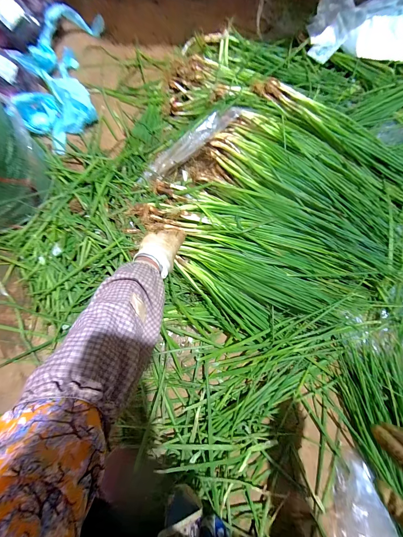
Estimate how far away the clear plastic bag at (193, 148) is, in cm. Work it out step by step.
Edges: (139, 182), (240, 107)
Actual span ≈ 32.6 cm
Span in the image = √((240 − 139)² + (182 − 107)²) = 126 px
Focal length ≈ 220 px
Distance = focal length × actual span / span in the image = 220 × 32.6 / 126 = 56.9 cm
